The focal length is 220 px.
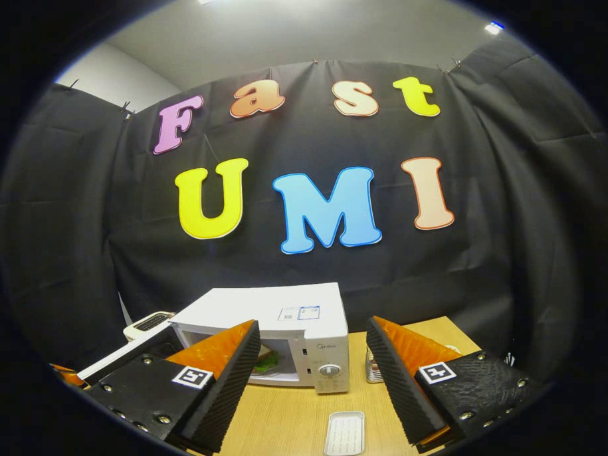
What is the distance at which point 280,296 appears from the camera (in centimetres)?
54.1

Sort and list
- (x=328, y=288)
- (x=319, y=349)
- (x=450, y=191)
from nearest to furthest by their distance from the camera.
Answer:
(x=319, y=349) < (x=328, y=288) < (x=450, y=191)

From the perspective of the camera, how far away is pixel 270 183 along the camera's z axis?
0.693 m

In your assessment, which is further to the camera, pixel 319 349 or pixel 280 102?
pixel 280 102

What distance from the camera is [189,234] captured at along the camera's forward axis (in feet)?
2.249

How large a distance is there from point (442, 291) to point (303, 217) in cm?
61.4

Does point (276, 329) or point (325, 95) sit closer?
point (276, 329)

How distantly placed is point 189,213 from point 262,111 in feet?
1.659

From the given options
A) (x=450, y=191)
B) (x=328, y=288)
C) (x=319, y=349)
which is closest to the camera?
(x=319, y=349)

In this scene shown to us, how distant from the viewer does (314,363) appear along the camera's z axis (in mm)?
328

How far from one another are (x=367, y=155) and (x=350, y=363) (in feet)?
2.559

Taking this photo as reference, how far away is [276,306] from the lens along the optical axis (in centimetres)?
47.3

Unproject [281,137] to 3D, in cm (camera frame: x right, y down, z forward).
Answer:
(-8.1, -36.5, 69.2)

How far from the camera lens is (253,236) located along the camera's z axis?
69.1cm

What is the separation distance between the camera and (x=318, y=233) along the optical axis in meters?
0.702

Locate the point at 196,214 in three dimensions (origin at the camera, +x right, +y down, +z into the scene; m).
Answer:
(-0.380, -0.056, 0.684)

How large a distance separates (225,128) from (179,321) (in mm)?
737

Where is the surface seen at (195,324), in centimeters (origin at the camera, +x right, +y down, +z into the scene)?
(-23.1, 22.8, 36.3)

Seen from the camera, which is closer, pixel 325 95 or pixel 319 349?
pixel 319 349

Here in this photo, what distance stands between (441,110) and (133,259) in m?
1.542

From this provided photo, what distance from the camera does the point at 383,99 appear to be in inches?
27.34

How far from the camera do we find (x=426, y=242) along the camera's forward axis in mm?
672

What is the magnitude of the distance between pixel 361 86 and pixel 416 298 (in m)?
0.999
